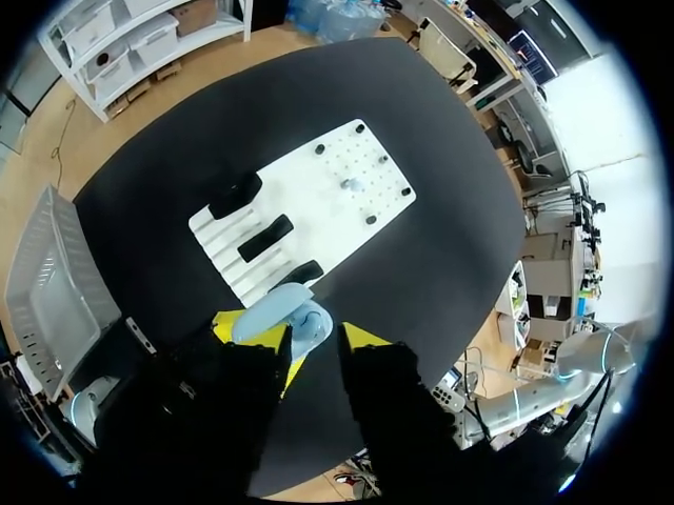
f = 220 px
**What depth does the camera see the spot at (371, 81) at? Tell me briefly.**
Approximately 33.4 centimetres.

**Given the spot at (330, 225) and the spot at (427, 71), return the one farther from the camera. Tell me briefly.**
The spot at (427, 71) lies farther out.

**Nearer to camera: the spot at (309, 150), or the spot at (209, 239)? Tell me briefly.**
The spot at (209, 239) is closer.

**Estimate the distance between the camera and the spot at (468, 135). Tell me briefly.**
Around 40.2 centimetres.

